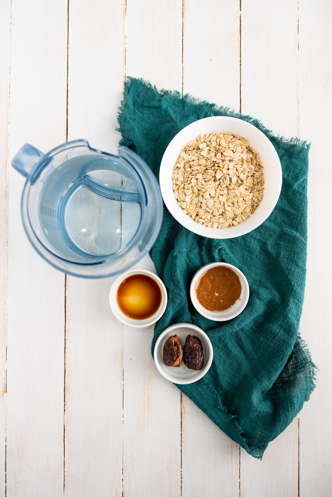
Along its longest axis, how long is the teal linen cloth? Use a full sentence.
Along its longest axis, the teal linen cloth measures 47.0 cm.
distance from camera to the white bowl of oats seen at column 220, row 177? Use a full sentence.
The range from the camera to the white bowl of oats seen at column 220, row 177 is 51.0 cm.
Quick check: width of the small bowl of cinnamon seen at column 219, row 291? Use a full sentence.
Measured across, the small bowl of cinnamon seen at column 219, row 291 comes to 7.7 cm.
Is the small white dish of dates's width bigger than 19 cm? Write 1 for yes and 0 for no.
0
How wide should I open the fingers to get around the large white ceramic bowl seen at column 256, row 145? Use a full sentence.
The large white ceramic bowl seen at column 256, row 145 is roughly 15.3 cm across.
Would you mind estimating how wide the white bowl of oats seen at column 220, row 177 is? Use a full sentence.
The real width of the white bowl of oats seen at column 220, row 177 is roughly 15.3 cm.
